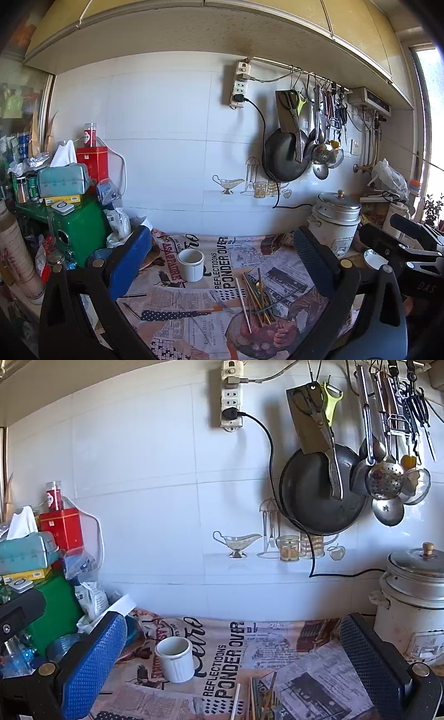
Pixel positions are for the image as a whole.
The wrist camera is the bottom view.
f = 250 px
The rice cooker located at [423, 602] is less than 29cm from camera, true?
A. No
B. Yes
A
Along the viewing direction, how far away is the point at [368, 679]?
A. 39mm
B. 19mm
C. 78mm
C
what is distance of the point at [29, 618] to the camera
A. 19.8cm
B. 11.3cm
B
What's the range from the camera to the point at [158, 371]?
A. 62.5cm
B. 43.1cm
A
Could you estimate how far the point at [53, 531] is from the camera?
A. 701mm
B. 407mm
A
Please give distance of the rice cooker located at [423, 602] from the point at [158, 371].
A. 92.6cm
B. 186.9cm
A
